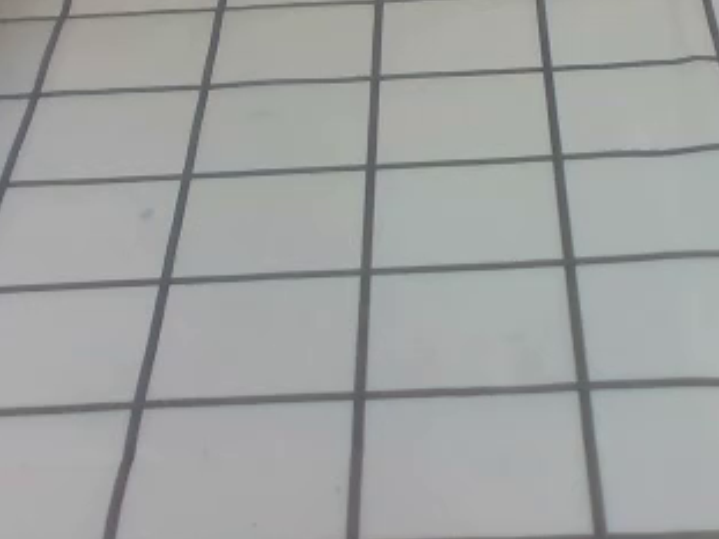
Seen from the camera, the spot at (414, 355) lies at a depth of 12.1in.
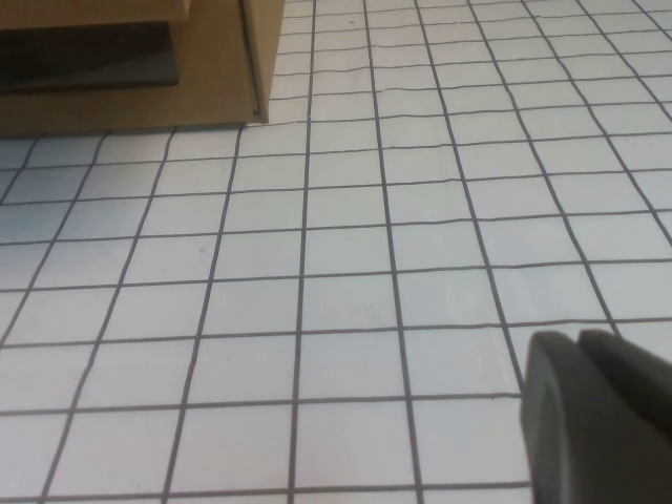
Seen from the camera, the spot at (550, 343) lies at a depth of 4.1in.
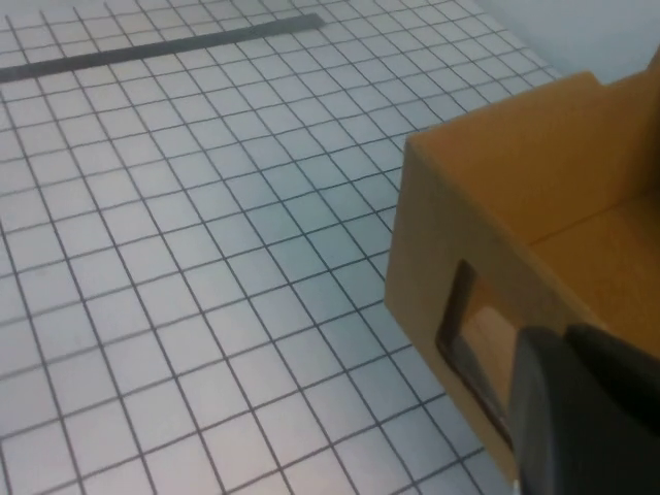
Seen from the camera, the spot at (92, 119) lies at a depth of 23.0in.
